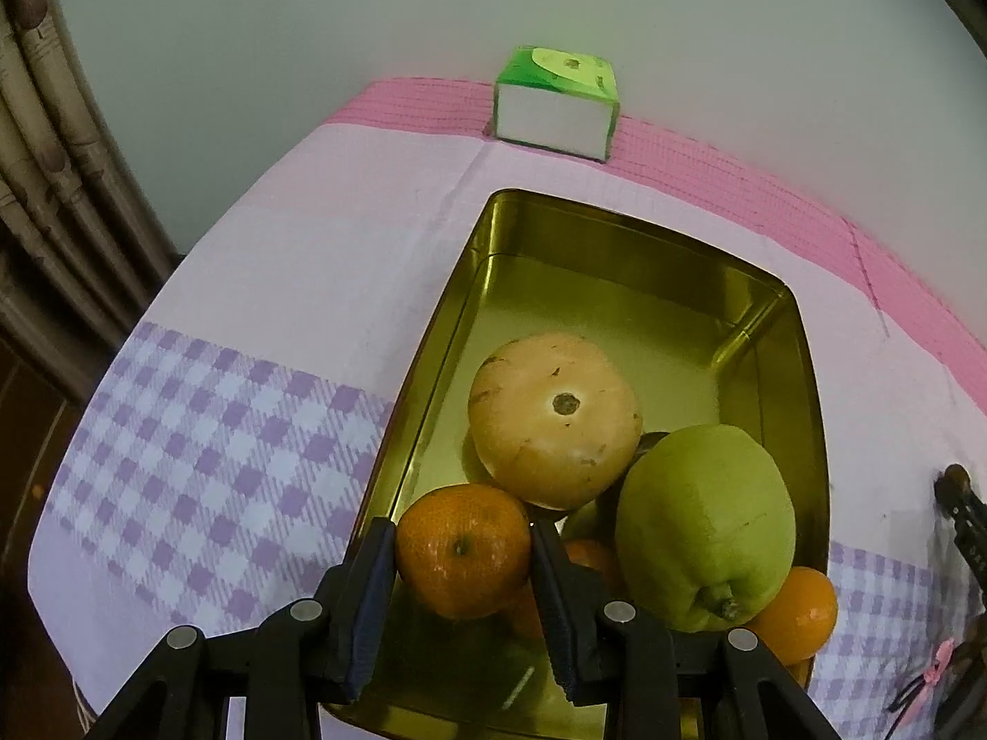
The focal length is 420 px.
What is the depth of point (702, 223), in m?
0.262
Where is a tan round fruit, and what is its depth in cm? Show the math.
Pixel: (556, 427)
Opposite edges: (496, 351), (606, 488)
Span in the image = √((606 - 496)² + (488 - 351)²) = 176 px
True span ≈ 6.2 cm
Distance from the camera = focal length × true span / span in the image = 420 × 6.2 / 176 = 14.8 cm
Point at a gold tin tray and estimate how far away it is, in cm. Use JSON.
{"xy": [706, 336], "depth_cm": 21.2}
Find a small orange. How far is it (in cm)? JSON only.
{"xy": [464, 539], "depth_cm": 10.3}
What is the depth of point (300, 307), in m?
0.216
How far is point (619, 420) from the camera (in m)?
0.143
